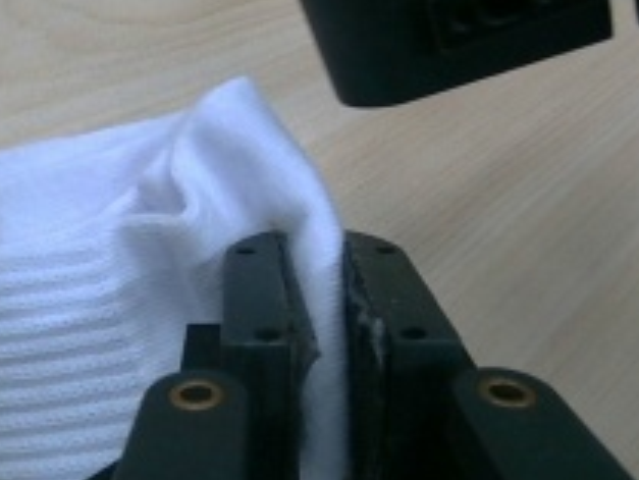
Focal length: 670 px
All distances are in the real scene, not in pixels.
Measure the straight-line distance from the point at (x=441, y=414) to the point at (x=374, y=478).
1.3 centimetres
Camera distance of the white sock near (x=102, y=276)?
8.6 centimetres
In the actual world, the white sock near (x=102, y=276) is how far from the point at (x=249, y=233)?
2.4 centimetres
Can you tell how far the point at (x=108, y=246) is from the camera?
8.8 centimetres
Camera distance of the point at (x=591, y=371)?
18.9 centimetres
